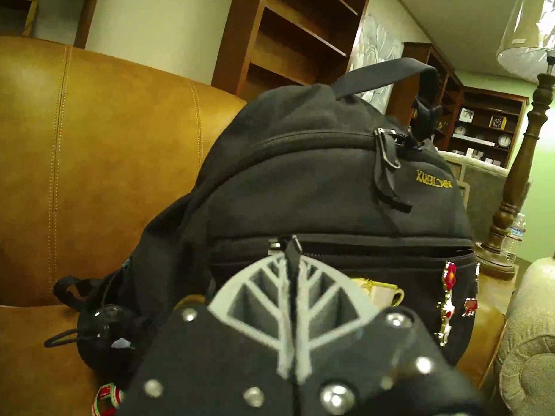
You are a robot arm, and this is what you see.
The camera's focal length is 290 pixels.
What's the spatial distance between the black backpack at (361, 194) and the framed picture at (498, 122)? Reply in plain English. Roughly 467.7 centimeters in a straight line.
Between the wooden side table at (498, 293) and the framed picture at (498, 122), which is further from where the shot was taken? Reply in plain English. The framed picture, I'd say.
